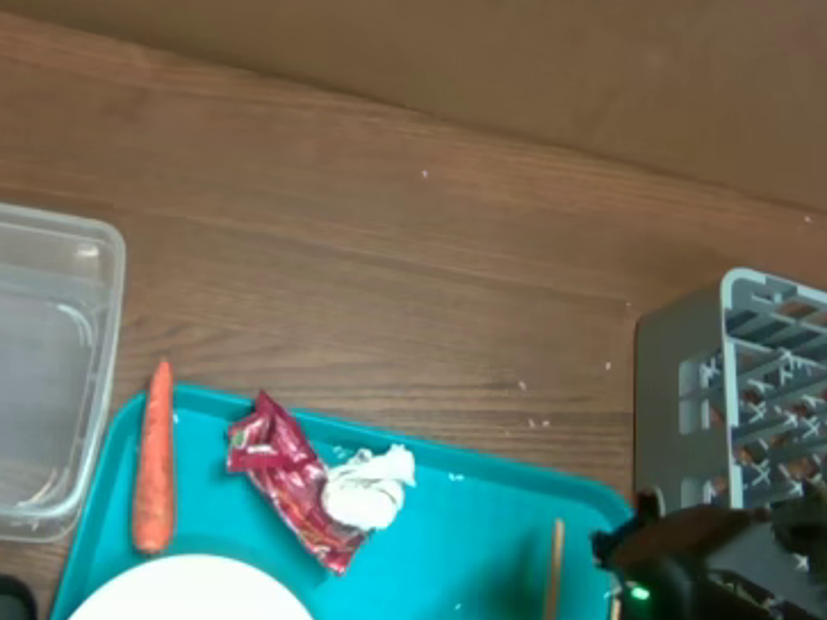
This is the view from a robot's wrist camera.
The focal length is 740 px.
Input: Does hugging the right side of the frame give less or more clearance from the red wrapper located at (x=274, y=457) than hugging the left side?
Output: more
Input: Scanning the image from left to right, would you reach the carrot located at (x=153, y=516) after or before the gripper?
Output: before
